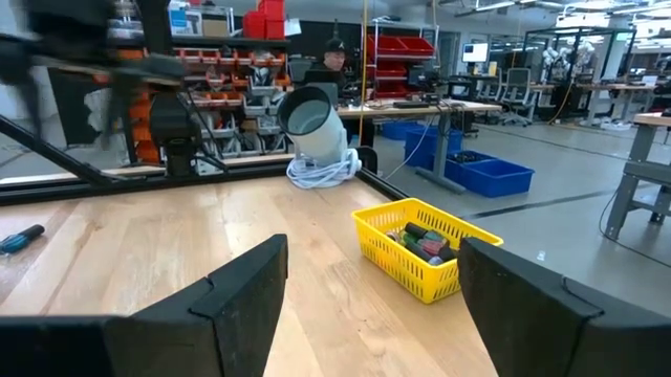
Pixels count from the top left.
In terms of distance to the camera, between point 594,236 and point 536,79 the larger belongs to point 536,79.
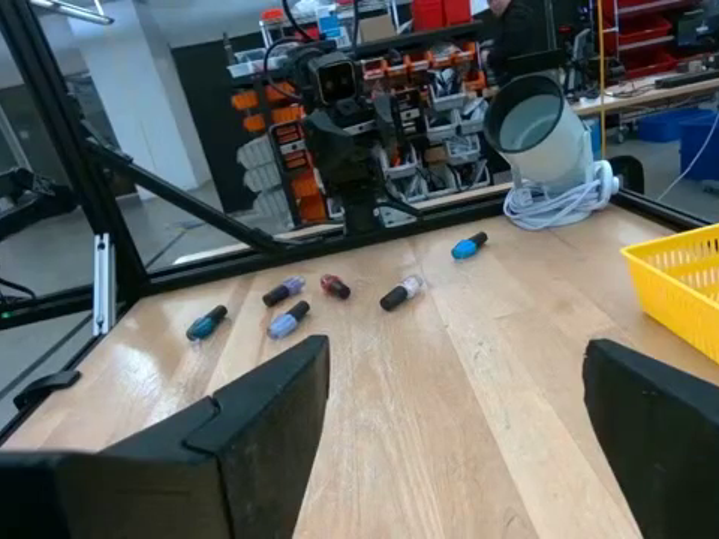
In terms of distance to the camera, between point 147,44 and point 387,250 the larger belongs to point 147,44.
